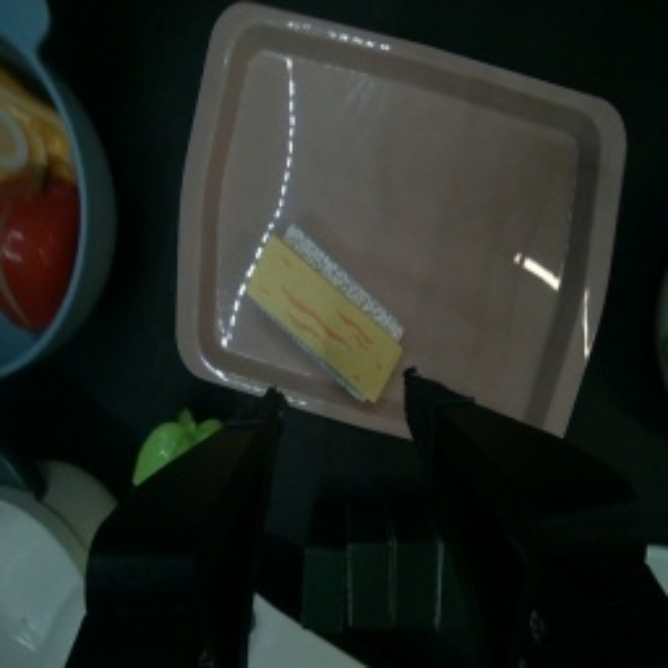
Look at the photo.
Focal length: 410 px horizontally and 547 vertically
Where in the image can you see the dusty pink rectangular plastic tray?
x=497, y=223
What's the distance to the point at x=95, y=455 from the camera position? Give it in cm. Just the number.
26.0
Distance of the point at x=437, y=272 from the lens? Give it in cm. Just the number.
23.8
